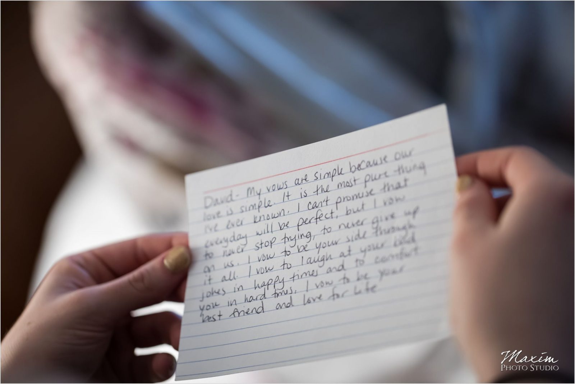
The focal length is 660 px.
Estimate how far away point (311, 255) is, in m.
0.32
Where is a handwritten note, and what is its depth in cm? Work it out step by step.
Position in the image: (321, 250)
Endpoints: (180, 339), (454, 167)
Apparent size = sqrt((454 - 180)^2 + (339 - 167)^2) = 324 px
True size ≈ 15.4 cm
Distance = focal length * true size / apparent size = 660 * 15.4 / 324 = 31.4 cm
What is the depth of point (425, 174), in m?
0.31
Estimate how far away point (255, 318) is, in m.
0.32
